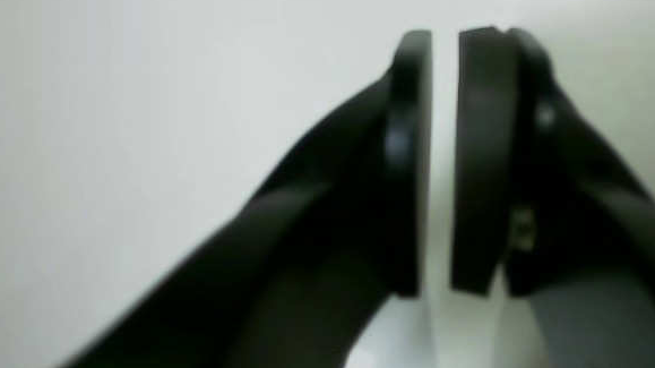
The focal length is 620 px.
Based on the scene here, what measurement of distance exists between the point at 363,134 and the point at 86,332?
0.421ft

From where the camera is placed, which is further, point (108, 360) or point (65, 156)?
point (65, 156)

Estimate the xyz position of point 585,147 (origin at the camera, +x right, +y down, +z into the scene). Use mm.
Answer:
(38, -5, 86)

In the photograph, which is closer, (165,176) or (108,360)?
(108,360)

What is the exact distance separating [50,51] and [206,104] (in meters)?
0.050

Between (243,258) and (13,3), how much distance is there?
16.7cm

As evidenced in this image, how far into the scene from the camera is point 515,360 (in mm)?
160

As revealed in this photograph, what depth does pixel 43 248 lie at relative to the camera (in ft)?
0.641

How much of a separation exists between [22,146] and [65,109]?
16mm

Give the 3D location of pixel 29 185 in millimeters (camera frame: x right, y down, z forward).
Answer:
(-81, -1, 198)

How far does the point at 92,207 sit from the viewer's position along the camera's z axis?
7.57 inches

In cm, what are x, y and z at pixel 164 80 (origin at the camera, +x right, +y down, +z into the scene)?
(-4.5, -3.0, 18.9)

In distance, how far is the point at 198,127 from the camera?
0.186 meters

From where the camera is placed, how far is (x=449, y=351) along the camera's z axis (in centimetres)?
16.5

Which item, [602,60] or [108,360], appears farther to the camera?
[602,60]

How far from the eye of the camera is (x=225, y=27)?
0.186 m

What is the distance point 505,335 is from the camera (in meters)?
0.161

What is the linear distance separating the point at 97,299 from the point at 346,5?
0.106m

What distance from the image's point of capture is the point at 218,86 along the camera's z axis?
0.185 metres

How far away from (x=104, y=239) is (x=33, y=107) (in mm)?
45

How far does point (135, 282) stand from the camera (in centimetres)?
18.8
